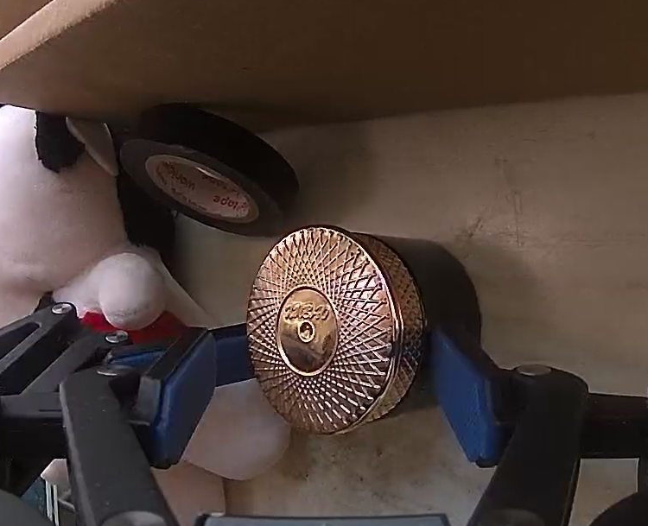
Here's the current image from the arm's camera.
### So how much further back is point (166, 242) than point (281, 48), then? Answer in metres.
0.138

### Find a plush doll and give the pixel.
(45, 237)

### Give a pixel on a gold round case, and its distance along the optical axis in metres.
(326, 345), 0.137 m

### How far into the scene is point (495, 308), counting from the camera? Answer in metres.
0.168

